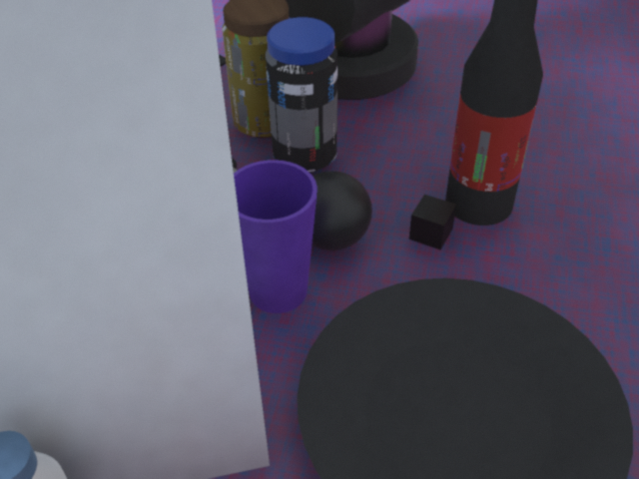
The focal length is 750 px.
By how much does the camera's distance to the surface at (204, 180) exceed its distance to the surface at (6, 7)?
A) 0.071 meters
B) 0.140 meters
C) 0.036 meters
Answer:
A)
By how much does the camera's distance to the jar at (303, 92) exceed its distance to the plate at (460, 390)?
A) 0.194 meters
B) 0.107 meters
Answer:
B)
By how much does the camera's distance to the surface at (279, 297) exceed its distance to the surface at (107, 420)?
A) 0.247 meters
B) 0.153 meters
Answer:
B)
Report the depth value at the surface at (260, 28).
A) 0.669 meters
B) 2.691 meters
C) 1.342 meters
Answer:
A)
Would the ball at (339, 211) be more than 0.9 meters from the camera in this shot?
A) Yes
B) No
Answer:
B)
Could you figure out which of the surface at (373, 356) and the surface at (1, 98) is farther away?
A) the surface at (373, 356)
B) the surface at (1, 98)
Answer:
A)
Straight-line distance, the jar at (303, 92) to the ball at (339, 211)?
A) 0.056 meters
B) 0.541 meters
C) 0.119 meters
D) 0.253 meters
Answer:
C)
